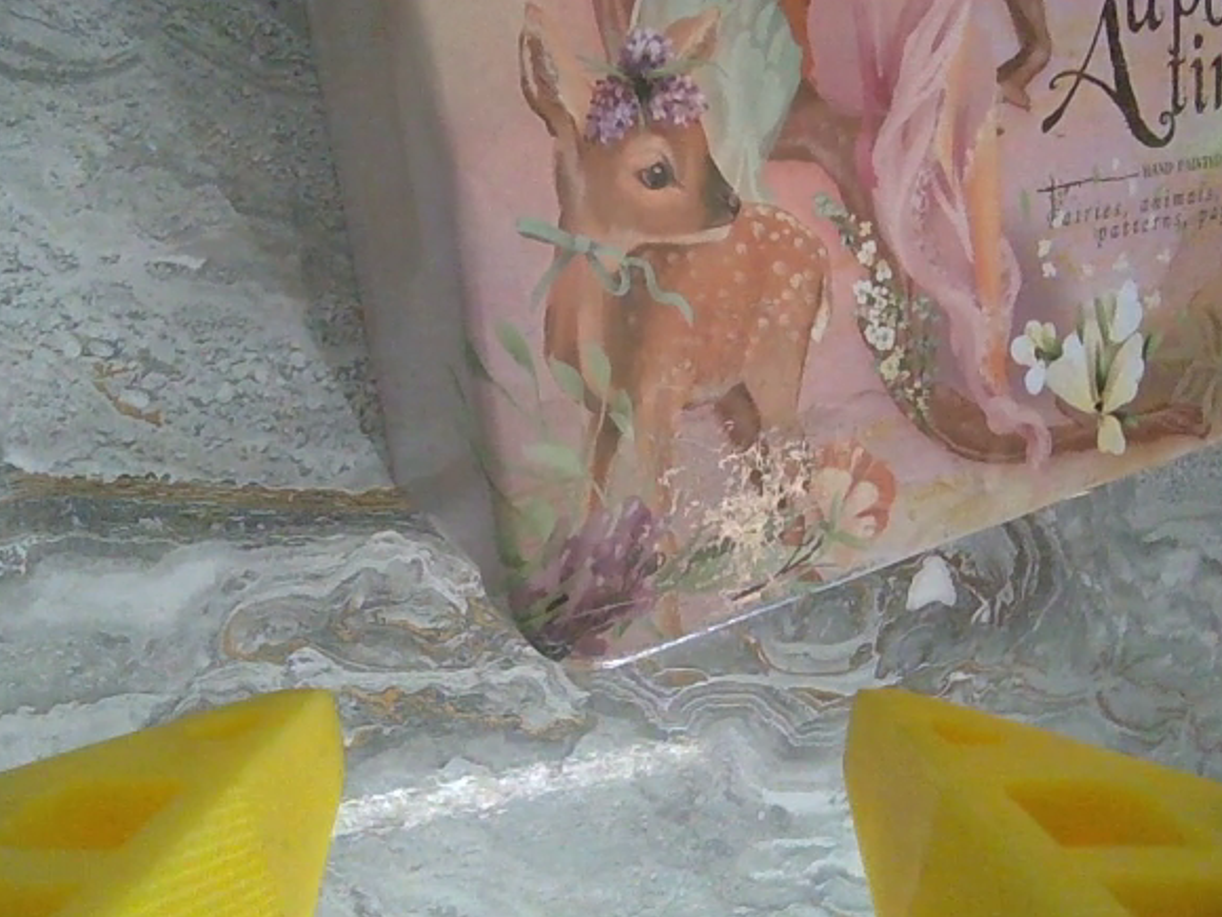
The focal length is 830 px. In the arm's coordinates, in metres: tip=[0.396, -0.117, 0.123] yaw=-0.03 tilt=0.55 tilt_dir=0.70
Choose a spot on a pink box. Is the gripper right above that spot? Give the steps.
Pink box: at (782, 256)
Spot straight below the gripper: (526, 668)
Gap right in the image ≈ 0.040 m
Gap up in the image ≈ 0.056 m
Image right, in the arm's axes = (cos(yaw), sin(yaw)) = (cos(-0.03), sin(-0.03)) = (1.000, -0.030)
Image up, in the arm's axes = (-sin(yaw), cos(yaw)) = (0.030, 1.000)
Move = gap right * image right + gap up * image up = 0.040 * (1.000, -0.030) + 0.056 * (0.030, 1.000) = (0.042, 0.055) m
New position = tip + move = (0.396, -0.117) + (0.042, 0.055) = (0.438, -0.062) m
Distance to move = sqrt(0.042^2 + 0.055^2) = 0.069 m
Lined up (within 0.02 m)? 0.069 >= 0.02, so no
